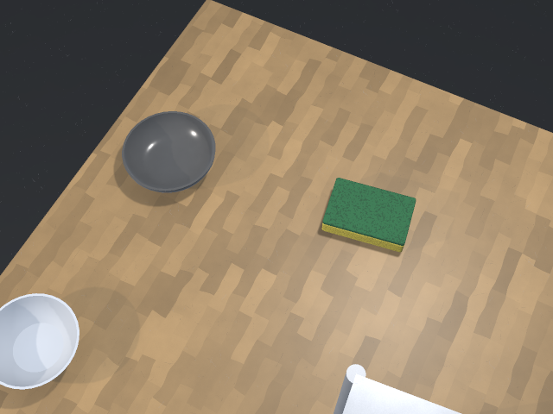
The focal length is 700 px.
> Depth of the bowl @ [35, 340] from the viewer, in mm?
It's 877 millimetres away.
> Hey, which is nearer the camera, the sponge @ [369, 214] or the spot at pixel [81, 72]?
The sponge @ [369, 214] is the nearer one.
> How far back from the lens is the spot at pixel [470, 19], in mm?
Maybe 2261 millimetres.
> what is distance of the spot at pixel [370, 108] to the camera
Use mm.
About 1039 millimetres.
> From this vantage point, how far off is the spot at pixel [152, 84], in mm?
Roughly 1064 millimetres.
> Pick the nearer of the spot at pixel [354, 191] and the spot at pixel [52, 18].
The spot at pixel [354, 191].
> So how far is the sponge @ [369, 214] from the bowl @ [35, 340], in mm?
457 millimetres or so.
